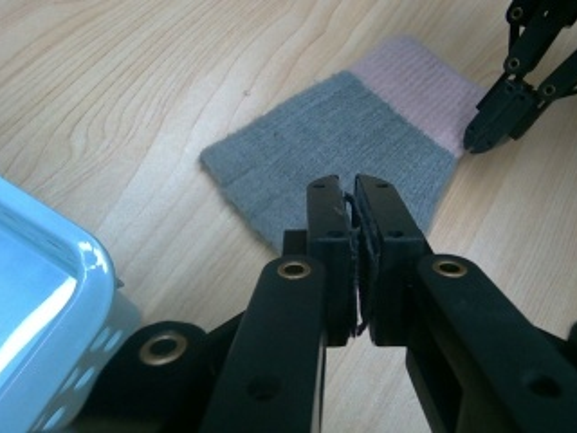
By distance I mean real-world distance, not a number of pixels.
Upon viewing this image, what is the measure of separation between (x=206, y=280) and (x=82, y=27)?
0.544 ft

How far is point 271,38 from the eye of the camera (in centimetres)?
24.5

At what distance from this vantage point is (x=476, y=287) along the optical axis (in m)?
0.069

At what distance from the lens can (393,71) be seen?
0.807 ft

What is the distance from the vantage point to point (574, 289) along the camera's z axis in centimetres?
20.3

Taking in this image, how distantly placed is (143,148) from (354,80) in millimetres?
129

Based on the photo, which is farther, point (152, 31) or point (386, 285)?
point (152, 31)

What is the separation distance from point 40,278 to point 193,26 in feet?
0.537

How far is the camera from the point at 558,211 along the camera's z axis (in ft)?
0.723

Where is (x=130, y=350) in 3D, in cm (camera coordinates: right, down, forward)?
(-2.5, 2.1, 6.3)

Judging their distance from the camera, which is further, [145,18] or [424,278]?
[145,18]

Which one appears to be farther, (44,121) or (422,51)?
(422,51)

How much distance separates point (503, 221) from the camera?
214 millimetres

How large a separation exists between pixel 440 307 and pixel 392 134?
0.584ft

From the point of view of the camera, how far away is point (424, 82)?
246mm

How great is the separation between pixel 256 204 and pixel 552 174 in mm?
184

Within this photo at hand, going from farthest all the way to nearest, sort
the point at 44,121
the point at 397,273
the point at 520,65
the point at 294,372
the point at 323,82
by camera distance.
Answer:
the point at 323,82, the point at 44,121, the point at 520,65, the point at 397,273, the point at 294,372

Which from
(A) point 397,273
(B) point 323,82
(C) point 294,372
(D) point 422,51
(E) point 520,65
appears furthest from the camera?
(D) point 422,51

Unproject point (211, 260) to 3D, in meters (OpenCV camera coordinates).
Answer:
(-0.036, 0.021, 0.190)

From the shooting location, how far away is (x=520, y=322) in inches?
2.34

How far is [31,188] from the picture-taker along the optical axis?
194 millimetres

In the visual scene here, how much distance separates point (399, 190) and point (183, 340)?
0.170 metres

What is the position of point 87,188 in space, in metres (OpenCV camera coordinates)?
(-0.096, -0.013, 0.196)
